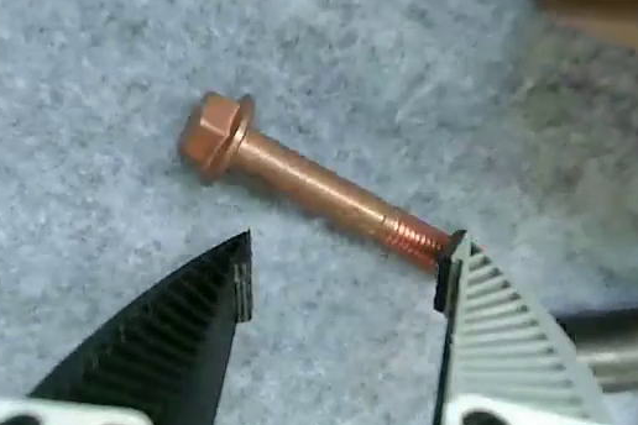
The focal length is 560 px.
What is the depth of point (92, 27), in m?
0.107
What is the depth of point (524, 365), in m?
0.085
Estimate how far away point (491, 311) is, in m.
0.097
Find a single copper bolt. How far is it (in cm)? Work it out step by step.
Location: (304, 178)
Opposite edges: (187, 120), (417, 217)
Apparent span = sqrt((417 - 187)^2 + (217 - 120)^2) = 250 px
Real span: about 5.3 cm
Distance = focal length * real span / apparent span = 560 * 5.3 / 250 = 11.9 cm
